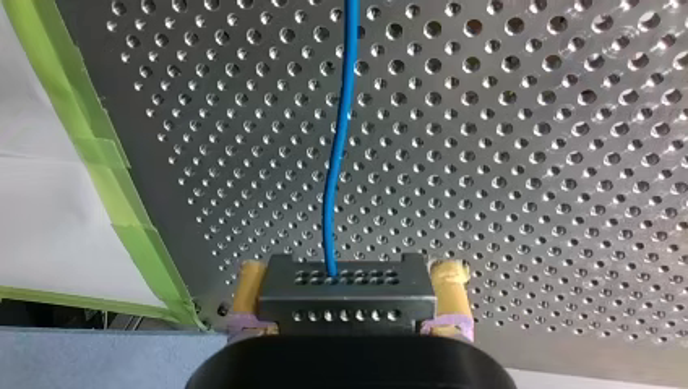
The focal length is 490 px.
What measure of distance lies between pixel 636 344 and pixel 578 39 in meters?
0.268

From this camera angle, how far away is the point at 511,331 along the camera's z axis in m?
0.411

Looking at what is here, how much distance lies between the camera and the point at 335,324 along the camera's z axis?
11.0 cm

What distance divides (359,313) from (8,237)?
0.517 metres

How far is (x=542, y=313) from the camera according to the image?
15.26 inches

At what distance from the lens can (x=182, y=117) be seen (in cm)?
33.0

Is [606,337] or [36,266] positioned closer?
[606,337]

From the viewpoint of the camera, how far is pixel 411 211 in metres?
0.343

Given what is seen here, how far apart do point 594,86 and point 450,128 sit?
78 mm

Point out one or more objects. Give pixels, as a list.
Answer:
- blue cable (336, 162)

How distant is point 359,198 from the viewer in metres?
0.346

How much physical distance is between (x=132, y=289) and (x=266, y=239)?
194mm

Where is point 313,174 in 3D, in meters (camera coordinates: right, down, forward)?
(-0.022, -0.024, 0.341)

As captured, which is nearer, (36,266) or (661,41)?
(661,41)

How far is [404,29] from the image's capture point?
257mm

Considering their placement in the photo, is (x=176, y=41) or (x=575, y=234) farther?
(x=575, y=234)

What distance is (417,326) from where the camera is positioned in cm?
11.1

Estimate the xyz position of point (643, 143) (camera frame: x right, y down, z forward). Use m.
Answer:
(0.165, -0.036, 0.272)
